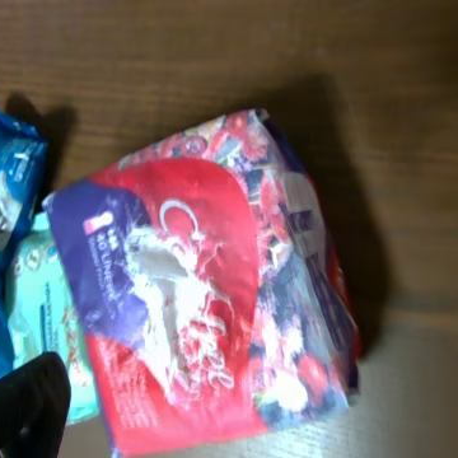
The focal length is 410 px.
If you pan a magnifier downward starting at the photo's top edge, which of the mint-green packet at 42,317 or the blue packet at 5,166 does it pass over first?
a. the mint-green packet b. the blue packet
b
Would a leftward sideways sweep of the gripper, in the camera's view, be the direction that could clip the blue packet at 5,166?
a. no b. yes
b
